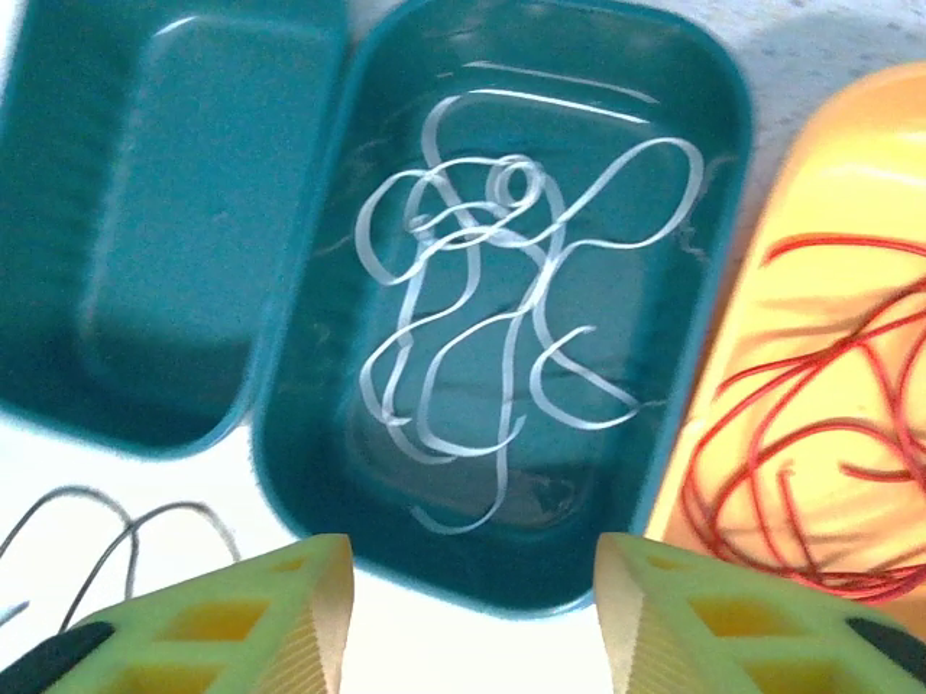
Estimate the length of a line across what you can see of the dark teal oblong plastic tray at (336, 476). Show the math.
Physical size ≈ 16.2 cm
Edges: (314, 241), (701, 345)
Apparent size = √((701 - 314)² + (345 - 241)²) = 401 px
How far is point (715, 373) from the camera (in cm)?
20.6
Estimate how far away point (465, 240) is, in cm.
28.6
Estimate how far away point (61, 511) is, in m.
0.32
